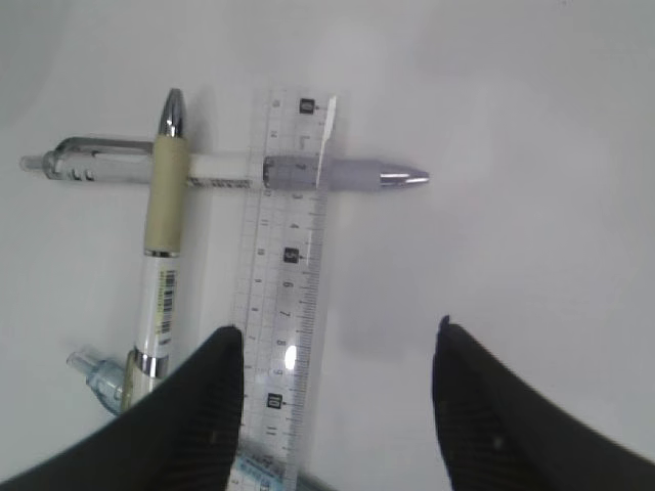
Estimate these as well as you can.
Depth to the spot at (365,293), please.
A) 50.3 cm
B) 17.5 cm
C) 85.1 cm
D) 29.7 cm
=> B
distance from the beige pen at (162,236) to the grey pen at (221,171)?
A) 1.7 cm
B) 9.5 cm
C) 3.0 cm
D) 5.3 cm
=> C
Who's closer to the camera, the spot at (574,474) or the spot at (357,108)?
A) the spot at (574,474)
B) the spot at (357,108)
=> A
